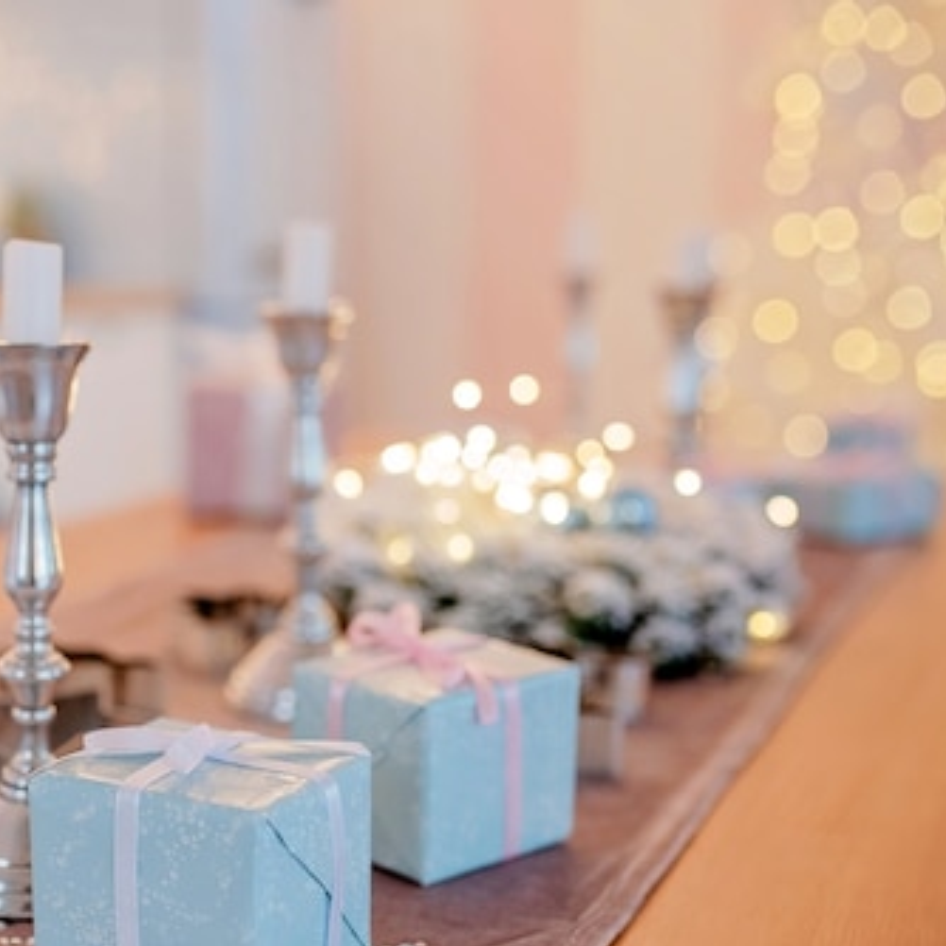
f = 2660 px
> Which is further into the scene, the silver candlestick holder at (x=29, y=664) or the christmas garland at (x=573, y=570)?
the christmas garland
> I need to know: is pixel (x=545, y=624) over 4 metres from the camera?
no
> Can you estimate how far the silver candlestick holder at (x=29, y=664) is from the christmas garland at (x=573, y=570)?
0.48 metres
